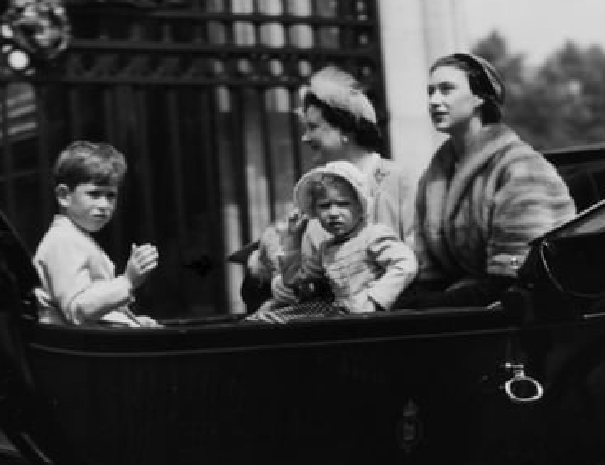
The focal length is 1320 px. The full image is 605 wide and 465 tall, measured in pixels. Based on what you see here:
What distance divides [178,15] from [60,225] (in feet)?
7.75

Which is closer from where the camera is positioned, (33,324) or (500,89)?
(33,324)

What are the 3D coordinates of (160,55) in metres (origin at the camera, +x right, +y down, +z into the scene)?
(-0.57, -0.71, 5.23)

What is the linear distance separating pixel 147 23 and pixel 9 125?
2.36 ft

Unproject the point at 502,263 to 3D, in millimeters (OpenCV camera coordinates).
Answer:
(470, 72, 3137)

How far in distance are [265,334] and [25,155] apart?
275cm

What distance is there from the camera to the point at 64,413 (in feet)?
8.21

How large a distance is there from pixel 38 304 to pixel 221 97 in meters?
3.08

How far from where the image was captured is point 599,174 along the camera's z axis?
378 cm

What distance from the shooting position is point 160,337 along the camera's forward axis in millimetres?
2523

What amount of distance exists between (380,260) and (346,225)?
0.38 ft

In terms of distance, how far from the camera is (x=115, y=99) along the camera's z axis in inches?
200

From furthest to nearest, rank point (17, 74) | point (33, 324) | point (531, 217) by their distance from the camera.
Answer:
point (17, 74), point (531, 217), point (33, 324)

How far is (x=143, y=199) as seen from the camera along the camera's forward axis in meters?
5.08

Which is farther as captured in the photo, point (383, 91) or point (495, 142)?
point (383, 91)

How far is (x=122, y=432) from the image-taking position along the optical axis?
2531 mm

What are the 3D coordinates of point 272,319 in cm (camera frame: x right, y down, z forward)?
(-7, 18, 284)

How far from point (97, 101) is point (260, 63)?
72 cm

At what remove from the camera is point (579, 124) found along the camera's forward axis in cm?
6492

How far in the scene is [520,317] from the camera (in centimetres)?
283

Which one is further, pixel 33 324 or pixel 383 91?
pixel 383 91

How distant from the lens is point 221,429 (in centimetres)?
259

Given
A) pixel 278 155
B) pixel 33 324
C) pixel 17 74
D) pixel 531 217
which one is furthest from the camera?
pixel 278 155
